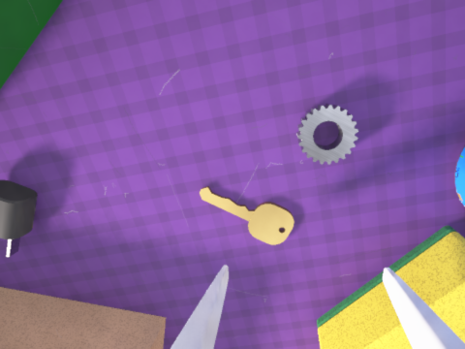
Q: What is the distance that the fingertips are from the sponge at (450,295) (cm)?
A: 7.0 cm
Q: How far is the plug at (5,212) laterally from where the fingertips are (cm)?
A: left by 16.5 cm
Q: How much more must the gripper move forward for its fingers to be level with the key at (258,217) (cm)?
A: 2.4 cm
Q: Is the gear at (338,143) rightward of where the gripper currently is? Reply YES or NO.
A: YES
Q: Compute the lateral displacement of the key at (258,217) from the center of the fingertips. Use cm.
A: left by 2.7 cm
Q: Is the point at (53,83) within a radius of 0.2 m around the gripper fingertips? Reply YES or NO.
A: YES
